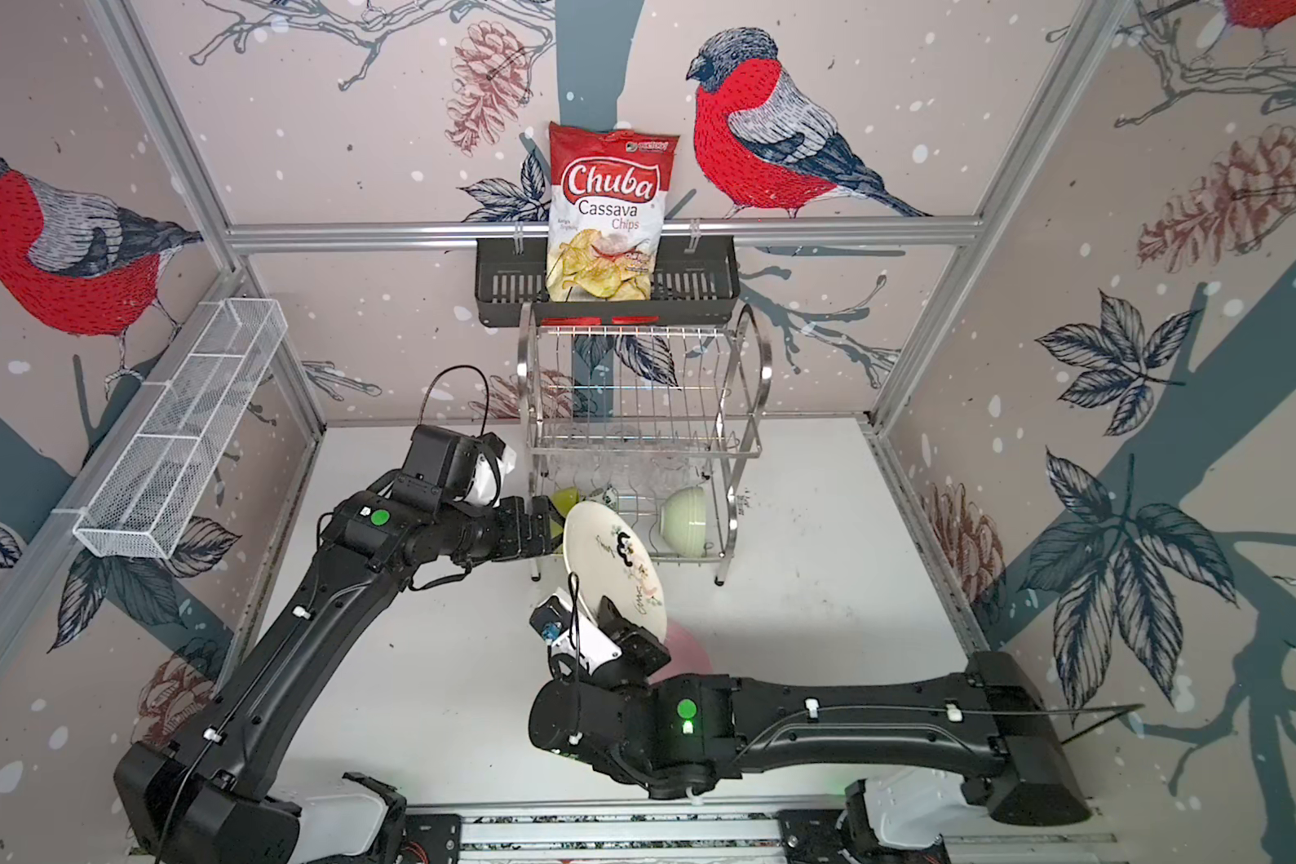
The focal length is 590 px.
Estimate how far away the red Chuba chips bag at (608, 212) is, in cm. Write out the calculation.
Physical size ≈ 17.1 cm
Edge pixels: (550, 212), (667, 212)
Size in pixels = 667 − 550 = 117 px
Distance = focal length × physical size ÷ size in pixels = 590 × 17.1 ÷ 117 = 86.2 cm
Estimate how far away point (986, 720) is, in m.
0.42
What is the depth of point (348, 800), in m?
0.59
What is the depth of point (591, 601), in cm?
67.4
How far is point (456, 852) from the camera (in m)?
0.74
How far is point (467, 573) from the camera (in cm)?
62.1
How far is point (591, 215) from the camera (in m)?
0.86
